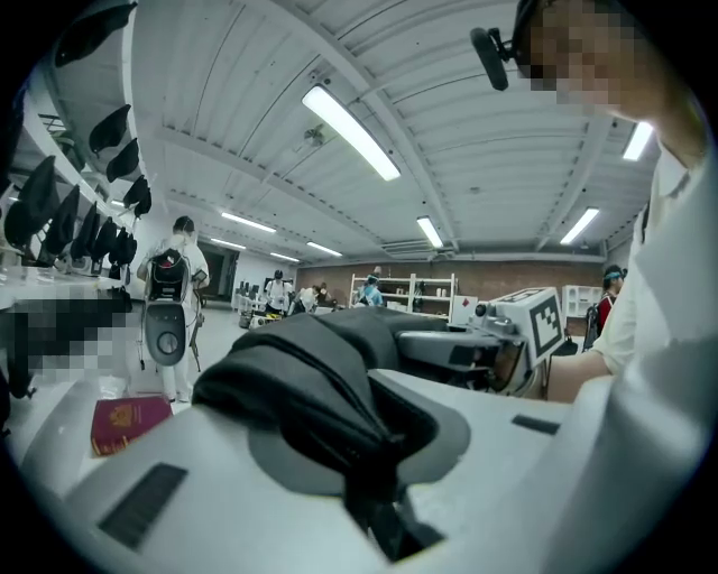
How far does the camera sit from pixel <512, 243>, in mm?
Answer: 3019 mm
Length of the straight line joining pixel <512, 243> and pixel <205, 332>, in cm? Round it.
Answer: 699 cm
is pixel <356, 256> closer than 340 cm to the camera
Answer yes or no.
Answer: no
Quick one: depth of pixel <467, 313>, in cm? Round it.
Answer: 318 cm
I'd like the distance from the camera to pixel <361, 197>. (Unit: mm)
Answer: 2666 mm
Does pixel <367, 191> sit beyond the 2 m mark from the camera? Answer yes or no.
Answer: yes
